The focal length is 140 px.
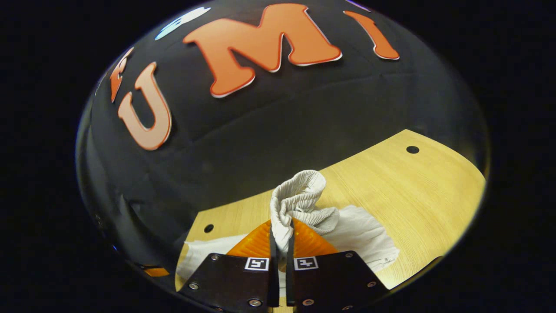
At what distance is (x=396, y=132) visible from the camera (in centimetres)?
36.1

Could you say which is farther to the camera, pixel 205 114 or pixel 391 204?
pixel 205 114

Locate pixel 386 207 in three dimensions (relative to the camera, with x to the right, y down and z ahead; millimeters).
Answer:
(188, 94, 176)

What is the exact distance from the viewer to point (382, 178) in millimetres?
239

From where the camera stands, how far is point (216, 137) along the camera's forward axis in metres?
0.331

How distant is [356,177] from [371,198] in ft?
0.254

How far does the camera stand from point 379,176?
249mm

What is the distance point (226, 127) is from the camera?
1.062 ft

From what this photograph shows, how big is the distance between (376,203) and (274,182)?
0.896 ft

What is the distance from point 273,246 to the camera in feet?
0.270

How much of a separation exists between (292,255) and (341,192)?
8.95 inches

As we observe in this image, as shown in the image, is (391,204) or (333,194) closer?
(391,204)

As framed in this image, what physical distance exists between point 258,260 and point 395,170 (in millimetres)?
328

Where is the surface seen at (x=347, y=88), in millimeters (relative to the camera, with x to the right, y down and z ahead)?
(190, -223, 304)

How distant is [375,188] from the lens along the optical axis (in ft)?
0.748

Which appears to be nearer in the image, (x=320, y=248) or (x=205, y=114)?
(x=320, y=248)

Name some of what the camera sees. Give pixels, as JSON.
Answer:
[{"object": "tabletop", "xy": [404, 191]}, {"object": "bunched waist", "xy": [300, 198]}]

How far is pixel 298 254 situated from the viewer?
7.1 centimetres
